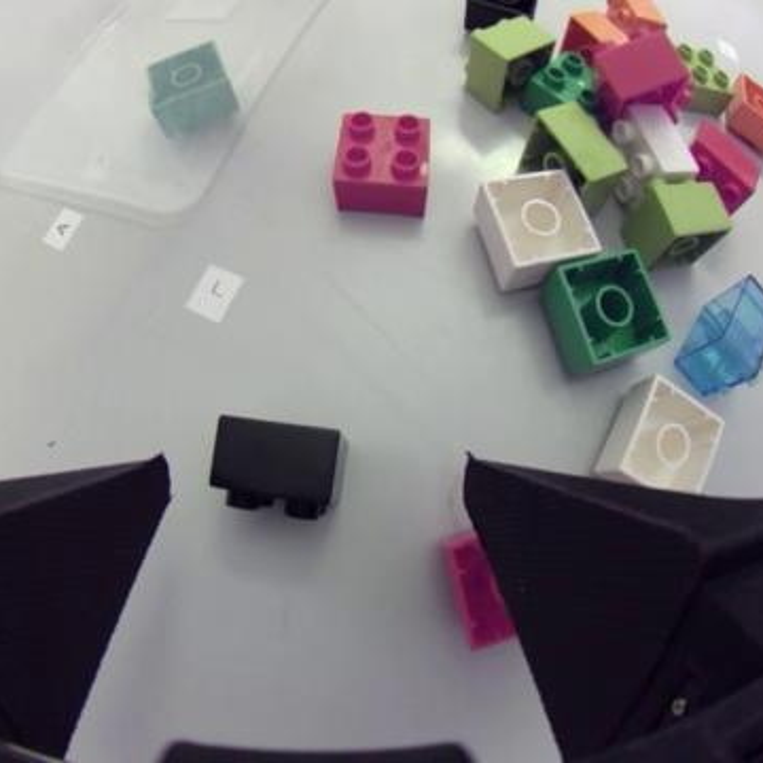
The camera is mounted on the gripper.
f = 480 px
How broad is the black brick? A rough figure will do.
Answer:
2cm.
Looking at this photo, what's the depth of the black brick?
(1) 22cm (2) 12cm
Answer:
2
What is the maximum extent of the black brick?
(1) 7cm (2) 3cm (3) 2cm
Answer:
2
